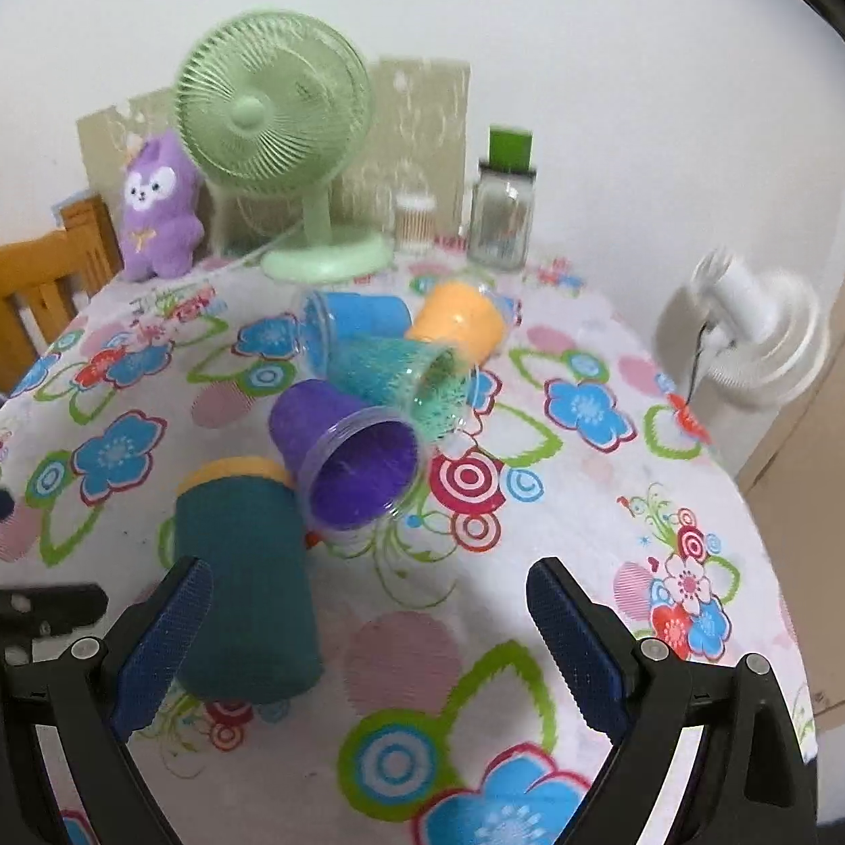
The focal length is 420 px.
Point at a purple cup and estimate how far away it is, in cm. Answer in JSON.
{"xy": [350, 455], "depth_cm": 23.4}
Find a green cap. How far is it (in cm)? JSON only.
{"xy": [508, 143], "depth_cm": 36.9}
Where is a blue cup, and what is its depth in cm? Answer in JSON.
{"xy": [331, 318], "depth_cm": 28.0}
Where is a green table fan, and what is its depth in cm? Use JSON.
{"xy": [275, 122], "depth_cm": 29.1}
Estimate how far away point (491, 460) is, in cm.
26.7
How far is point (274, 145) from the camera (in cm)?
31.1
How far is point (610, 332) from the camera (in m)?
0.39
